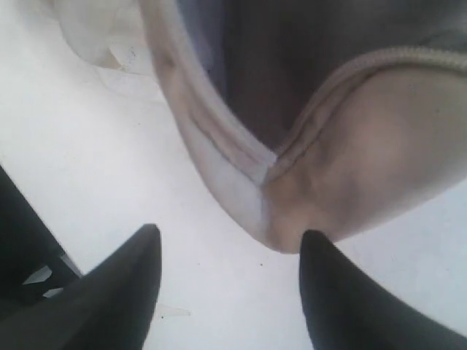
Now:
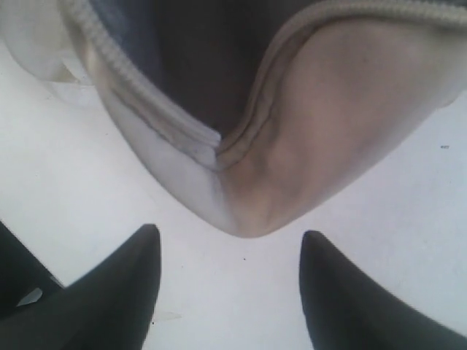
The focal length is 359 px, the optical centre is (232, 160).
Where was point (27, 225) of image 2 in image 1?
[52, 203]
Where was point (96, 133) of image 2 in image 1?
[132, 121]
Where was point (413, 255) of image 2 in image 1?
[432, 285]
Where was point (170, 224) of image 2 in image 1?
[192, 221]
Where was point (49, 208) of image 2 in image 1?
[76, 189]
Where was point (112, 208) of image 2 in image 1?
[137, 198]
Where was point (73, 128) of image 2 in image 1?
[110, 114]
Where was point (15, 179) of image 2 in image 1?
[47, 156]
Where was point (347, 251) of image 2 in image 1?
[366, 273]
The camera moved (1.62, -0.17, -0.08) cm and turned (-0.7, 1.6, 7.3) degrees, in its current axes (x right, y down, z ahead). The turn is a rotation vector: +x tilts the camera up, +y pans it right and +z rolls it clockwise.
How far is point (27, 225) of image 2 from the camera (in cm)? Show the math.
Same point in image 1: (52, 203)
Lens distortion: small
With the camera's turn undone = (52, 203) rotated by (0.7, -1.6, -7.3) degrees = (46, 223)
Parallax in x = 46 − 27 = 19 px
Pixels from centre = 46 − 232 = -186 px
Depth = (focal length × move right − pixels from centre × move ahead) ÷ parallax = (359 × 1.62 − (-186) × (-0.08)) ÷ 19 = (581.58 − 14.88) ÷ 19 = 566.7 ÷ 19 = 29.8 cm
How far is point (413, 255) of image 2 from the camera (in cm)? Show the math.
Same point in image 1: (432, 285)
Lens distortion: small
With the camera's turn undone = (432, 285) rotated by (0.7, -1.6, -7.3) degrees = (432, 253)
Parallax in x = 432 − 413 = 19 px
Pixels from centre = 432 − 232 = 200 px
Depth = (focal length × move right − pixels from centre × move ahead) ÷ parallax = (359 × 1.62 − 200 × (-0.08)) ÷ 19 = (581.58 − (-16)) ÷ 19 = 597.58 ÷ 19 = 31.5 cm
